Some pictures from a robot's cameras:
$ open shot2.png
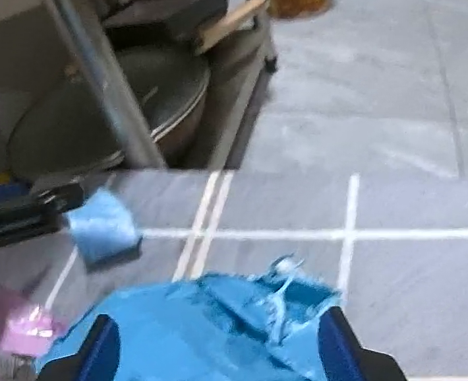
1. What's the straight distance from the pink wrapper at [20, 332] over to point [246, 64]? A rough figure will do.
66 cm
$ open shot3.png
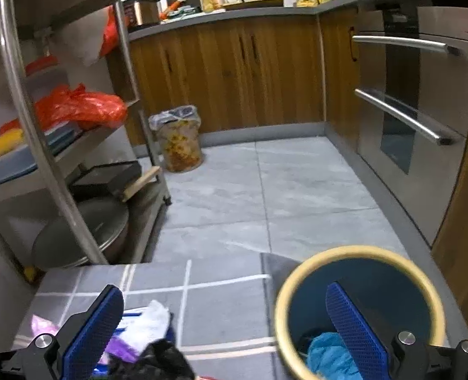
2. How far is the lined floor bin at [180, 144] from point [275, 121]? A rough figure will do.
58 cm
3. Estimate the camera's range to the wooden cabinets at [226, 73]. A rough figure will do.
130 cm
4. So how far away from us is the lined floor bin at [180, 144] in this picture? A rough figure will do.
122 cm
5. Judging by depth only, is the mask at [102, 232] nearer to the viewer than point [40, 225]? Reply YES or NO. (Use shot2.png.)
NO
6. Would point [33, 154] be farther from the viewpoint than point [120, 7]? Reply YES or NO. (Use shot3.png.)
NO
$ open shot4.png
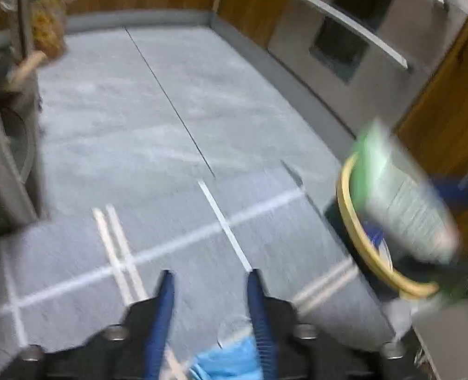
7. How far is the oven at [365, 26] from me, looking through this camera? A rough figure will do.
65 cm
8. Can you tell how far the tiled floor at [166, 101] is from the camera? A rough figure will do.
82 cm
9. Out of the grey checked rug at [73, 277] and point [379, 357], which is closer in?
point [379, 357]
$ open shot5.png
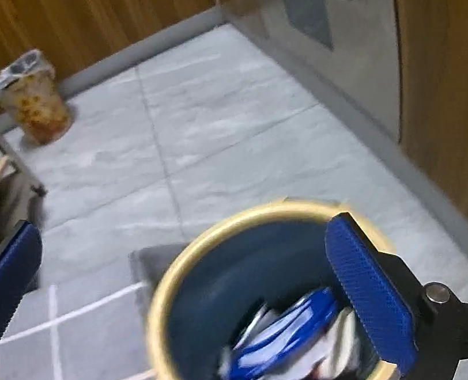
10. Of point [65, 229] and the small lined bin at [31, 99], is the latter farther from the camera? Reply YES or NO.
YES
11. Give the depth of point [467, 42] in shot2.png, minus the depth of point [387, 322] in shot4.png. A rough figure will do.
56 cm
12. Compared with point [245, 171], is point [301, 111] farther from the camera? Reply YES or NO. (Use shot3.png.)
YES
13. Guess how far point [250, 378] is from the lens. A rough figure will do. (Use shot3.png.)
26 cm
